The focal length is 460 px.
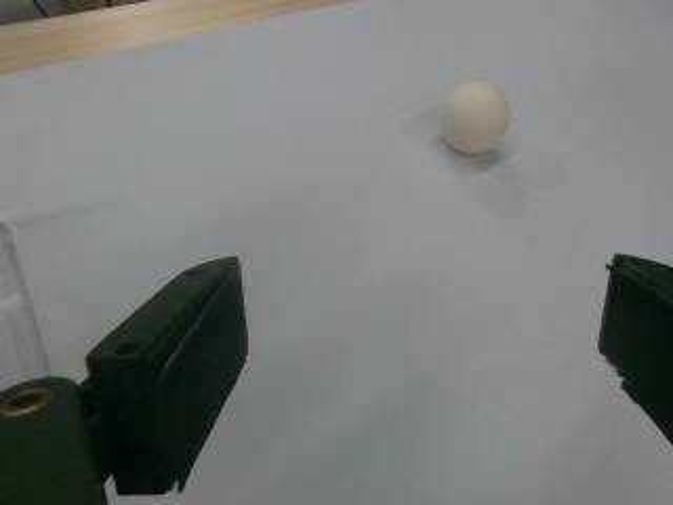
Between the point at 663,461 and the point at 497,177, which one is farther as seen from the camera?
the point at 497,177

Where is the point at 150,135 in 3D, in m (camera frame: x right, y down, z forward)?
(-0.102, -0.065, 0.261)

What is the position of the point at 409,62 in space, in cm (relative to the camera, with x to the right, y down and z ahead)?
(5.2, -13.6, 32.2)

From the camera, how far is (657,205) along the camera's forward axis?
24.9 centimetres

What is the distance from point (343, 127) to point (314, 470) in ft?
0.623

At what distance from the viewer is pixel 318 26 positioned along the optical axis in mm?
342

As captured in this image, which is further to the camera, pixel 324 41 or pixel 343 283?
pixel 324 41

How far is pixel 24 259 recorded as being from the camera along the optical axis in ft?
0.684

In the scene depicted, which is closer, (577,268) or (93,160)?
(577,268)

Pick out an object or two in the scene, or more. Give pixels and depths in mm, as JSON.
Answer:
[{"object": "ball", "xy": [476, 118], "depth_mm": 241}]

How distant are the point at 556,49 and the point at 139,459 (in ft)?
1.297

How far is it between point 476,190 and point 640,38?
0.265 m

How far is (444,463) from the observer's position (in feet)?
0.536

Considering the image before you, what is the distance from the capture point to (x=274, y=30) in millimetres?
335

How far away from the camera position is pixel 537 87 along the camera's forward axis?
31.3 cm

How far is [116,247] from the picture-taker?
0.215m

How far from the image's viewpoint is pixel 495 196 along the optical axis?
24.6 cm

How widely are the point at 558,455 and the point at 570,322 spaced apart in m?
0.061
